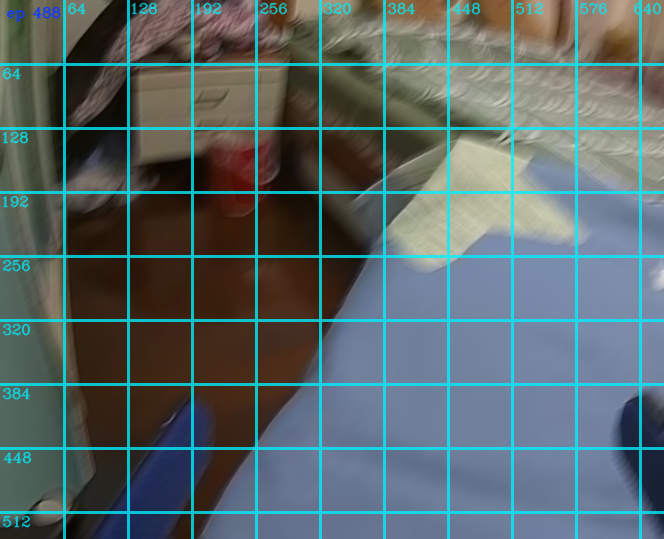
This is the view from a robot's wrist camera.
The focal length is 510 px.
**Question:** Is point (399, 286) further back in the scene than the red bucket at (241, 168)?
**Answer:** No

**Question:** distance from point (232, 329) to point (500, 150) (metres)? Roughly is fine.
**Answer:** 1.1 metres

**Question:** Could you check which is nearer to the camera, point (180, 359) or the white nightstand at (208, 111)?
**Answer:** Point (180, 359)

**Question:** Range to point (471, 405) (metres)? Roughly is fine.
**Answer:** 0.2 metres

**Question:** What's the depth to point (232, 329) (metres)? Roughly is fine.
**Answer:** 1.4 metres

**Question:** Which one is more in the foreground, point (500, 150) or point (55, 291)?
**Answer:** Point (500, 150)

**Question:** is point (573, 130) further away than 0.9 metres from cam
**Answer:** Yes

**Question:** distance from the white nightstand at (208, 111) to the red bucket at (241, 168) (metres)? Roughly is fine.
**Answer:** 0.3 metres

